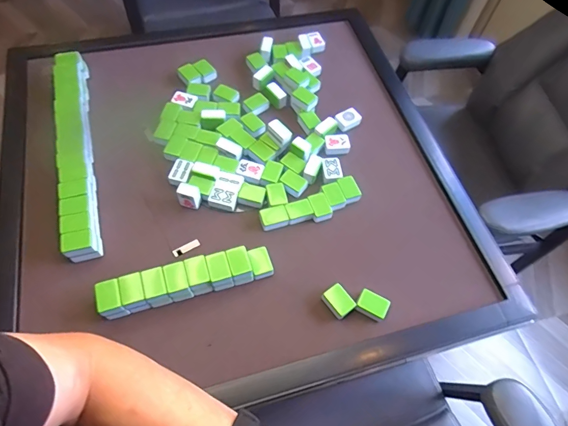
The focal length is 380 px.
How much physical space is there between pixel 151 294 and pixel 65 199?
25.0 cm

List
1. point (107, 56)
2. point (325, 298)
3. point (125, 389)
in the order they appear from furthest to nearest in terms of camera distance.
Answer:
point (107, 56), point (325, 298), point (125, 389)

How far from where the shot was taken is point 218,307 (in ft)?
2.253

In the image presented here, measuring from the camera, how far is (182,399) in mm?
353

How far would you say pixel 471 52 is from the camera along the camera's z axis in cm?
108.5

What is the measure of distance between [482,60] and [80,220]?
1.129 meters

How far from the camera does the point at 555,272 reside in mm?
1468

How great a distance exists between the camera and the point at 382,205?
80.7 centimetres

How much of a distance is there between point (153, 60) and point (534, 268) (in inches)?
58.49

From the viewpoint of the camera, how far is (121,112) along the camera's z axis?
0.947m

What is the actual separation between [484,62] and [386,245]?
0.737m

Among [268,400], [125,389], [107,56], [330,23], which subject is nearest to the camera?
[125,389]

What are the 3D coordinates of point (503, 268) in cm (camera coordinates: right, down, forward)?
(42.2, 10.7, 73.1)

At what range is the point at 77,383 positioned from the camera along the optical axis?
29.9 cm

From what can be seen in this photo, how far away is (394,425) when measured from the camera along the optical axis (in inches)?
33.10

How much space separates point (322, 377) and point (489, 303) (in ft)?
1.097

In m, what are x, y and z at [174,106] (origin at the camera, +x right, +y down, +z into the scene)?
(-0.240, -0.235, 0.843)

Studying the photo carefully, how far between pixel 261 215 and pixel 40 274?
1.357 feet

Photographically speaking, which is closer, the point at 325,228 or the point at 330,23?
the point at 325,228

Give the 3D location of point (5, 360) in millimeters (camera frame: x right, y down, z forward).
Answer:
(-173, 92, 235)

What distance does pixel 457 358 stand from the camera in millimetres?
1271

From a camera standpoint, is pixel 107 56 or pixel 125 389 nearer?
pixel 125 389
